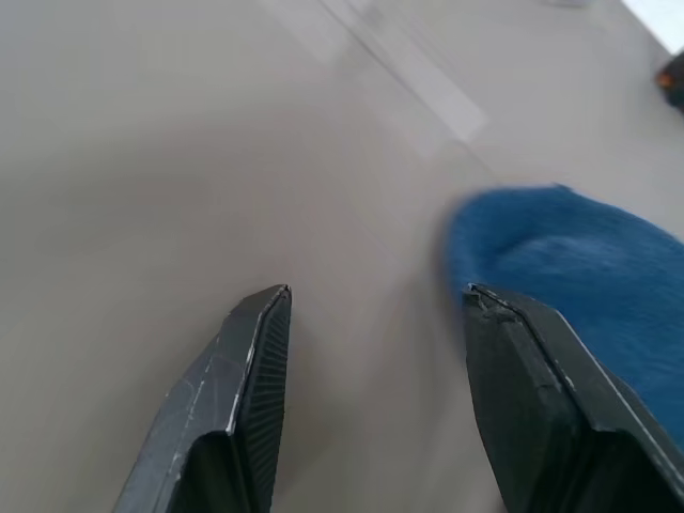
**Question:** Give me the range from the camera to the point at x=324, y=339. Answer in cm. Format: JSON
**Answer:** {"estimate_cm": 10.6}

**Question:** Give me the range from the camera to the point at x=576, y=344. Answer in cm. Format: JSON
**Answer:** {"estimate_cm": 6.7}

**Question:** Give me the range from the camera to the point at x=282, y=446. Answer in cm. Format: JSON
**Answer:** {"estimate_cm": 8.8}

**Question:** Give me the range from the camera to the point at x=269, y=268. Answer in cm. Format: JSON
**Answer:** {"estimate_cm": 10.7}

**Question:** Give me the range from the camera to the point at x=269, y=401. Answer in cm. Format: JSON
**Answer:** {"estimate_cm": 7.3}

